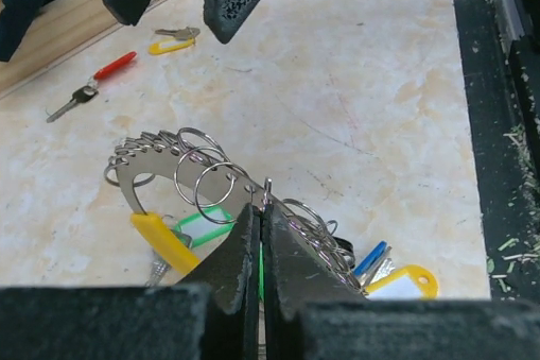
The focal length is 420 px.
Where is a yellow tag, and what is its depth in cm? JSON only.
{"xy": [412, 281], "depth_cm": 22.5}
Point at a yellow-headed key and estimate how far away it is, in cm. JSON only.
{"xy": [151, 226], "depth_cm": 19.6}
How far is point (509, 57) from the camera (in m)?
0.350
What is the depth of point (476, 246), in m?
0.233
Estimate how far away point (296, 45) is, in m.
0.390
